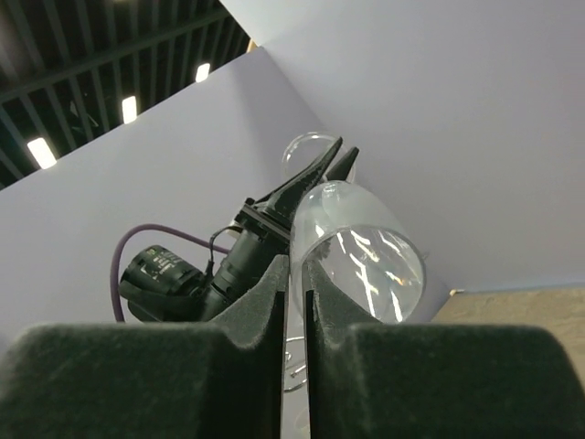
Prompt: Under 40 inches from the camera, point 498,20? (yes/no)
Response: Yes

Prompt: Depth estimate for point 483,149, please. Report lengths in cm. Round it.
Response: 73 centimeters

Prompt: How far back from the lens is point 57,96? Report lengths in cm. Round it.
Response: 244 centimeters

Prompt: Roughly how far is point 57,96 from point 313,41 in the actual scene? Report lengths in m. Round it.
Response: 2.34 meters

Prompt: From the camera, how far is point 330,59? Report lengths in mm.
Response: 889 millimeters

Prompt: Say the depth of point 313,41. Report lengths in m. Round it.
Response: 0.89 meters

